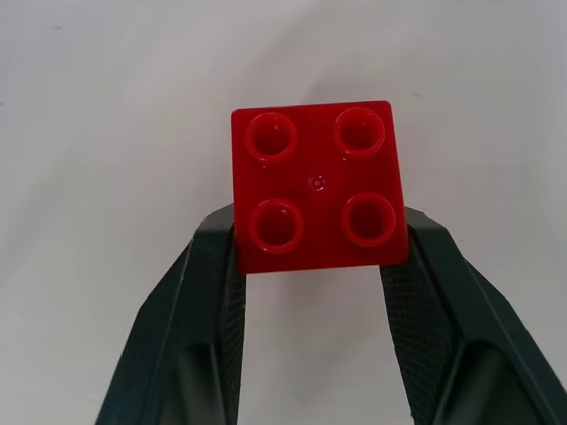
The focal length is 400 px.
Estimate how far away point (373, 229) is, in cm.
7.7
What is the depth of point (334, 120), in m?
0.080
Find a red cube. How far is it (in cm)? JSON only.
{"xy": [317, 187], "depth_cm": 7.8}
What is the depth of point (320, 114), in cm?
8.1
